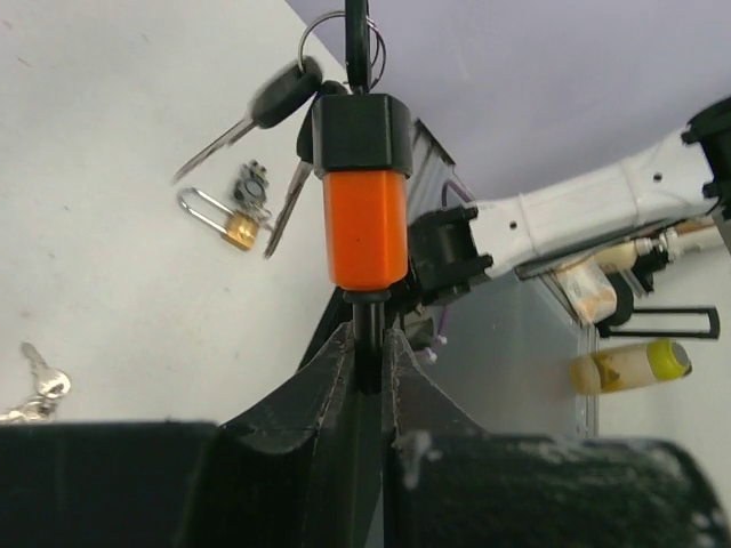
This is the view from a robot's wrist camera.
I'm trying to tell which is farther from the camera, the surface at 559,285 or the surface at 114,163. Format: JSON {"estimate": "surface at 559,285"}
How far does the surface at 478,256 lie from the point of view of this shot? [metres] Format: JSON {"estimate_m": 0.430}
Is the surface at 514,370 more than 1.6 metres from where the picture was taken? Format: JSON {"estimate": false}
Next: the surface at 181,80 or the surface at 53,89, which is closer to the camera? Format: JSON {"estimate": "surface at 53,89"}
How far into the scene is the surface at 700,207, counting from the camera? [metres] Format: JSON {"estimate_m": 0.381}
